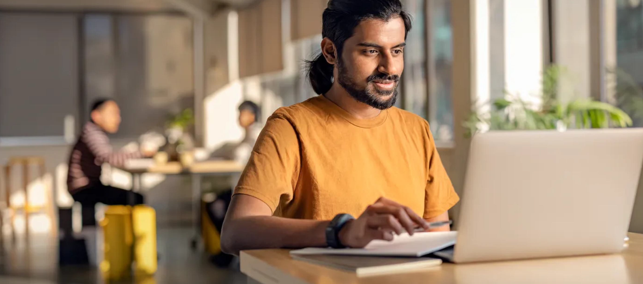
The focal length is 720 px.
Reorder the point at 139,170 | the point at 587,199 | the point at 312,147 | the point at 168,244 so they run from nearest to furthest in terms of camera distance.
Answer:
the point at 587,199, the point at 312,147, the point at 139,170, the point at 168,244

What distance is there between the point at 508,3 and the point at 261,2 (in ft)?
15.5

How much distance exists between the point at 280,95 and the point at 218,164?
2895 mm

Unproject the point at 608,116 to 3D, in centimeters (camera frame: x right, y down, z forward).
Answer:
(162, -14, 407)

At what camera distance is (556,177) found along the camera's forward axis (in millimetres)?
1213

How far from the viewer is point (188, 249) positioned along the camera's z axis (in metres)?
7.15

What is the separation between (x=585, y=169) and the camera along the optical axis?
123cm

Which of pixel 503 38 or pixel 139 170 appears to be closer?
pixel 503 38

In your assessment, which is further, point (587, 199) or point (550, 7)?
point (550, 7)

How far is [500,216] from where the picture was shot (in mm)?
1197

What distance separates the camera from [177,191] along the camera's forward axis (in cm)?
980

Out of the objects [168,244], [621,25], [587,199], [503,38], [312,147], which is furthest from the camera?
[168,244]

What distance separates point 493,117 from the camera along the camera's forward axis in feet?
13.5

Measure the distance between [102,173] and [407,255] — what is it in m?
8.20

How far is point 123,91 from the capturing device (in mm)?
9815

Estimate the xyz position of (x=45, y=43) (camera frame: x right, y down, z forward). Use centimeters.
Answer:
(-365, -130, 953)

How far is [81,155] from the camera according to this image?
6.22 m

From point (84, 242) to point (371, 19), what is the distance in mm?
5152

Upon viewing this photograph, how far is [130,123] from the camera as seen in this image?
9806 mm

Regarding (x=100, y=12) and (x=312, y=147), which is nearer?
(x=312, y=147)

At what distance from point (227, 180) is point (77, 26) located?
316 centimetres

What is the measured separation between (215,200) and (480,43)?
9.26 feet

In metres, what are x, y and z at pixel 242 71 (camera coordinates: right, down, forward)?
(-1.05, -0.93, 9.55)
